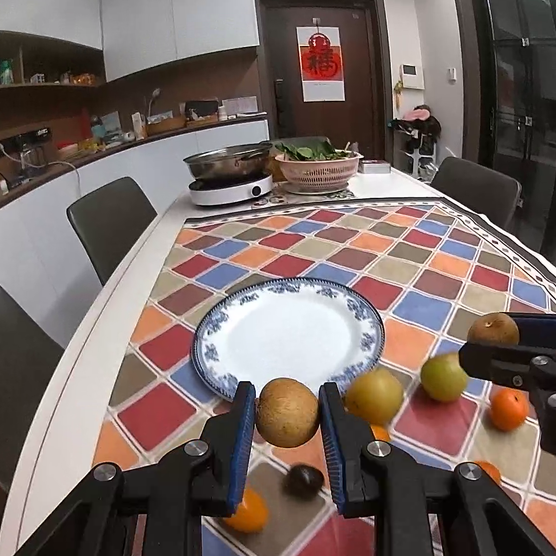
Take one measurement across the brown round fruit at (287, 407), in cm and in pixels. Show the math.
Real span ≈ 2.7 cm
Endpoints: (287, 377), (287, 448)
Span in pixels = 448 - 377 = 71 px
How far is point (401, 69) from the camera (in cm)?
165.9
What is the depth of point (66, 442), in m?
0.249
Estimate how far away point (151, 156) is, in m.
1.673
